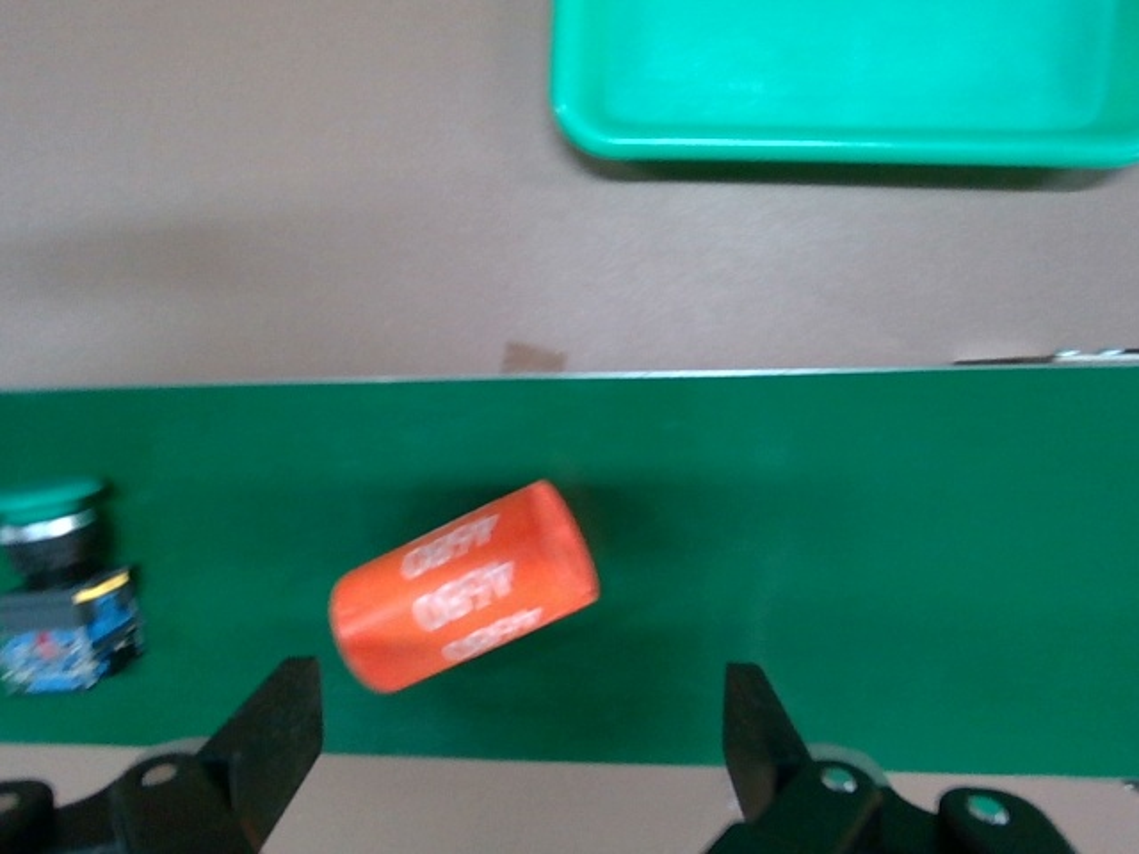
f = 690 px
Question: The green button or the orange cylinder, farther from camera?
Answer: green button

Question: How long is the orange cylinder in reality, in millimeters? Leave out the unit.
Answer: 77

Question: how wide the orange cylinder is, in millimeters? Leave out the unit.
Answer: 39

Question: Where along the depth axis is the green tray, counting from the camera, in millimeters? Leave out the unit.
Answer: 297

